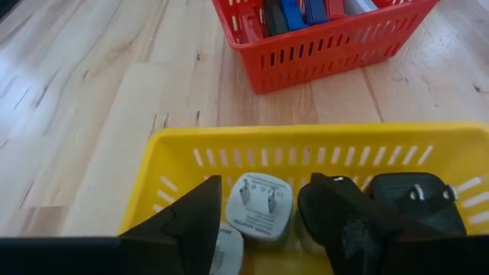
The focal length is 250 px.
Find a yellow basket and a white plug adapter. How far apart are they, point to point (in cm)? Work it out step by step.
Yellow basket: at (355, 151), depth ~ 11.6 cm
White plug adapter: at (258, 208), depth ~ 11.2 cm
Offset across the image ~ 5.3 cm
Depth offset = 11.6 - 11.2 = 0.4 cm
Total distance = sqrt(offset across the image**2 + depth offset**2) = sqrt(5.3**2 + 0.4**2) = 5.3 cm
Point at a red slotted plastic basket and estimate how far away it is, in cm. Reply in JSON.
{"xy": [294, 57], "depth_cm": 17.4}
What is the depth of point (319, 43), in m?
0.168
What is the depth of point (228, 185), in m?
0.143
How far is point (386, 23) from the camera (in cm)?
16.8
